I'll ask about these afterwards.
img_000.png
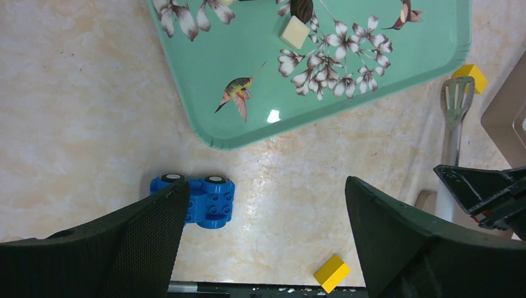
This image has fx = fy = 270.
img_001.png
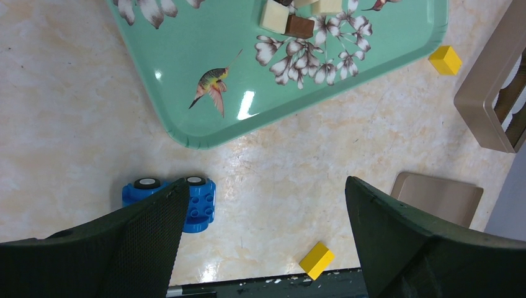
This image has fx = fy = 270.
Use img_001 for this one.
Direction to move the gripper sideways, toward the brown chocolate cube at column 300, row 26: right.
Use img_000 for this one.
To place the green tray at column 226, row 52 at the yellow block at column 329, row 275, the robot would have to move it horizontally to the right in the image.
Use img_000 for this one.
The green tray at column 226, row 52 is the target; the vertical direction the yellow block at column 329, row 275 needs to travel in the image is up.
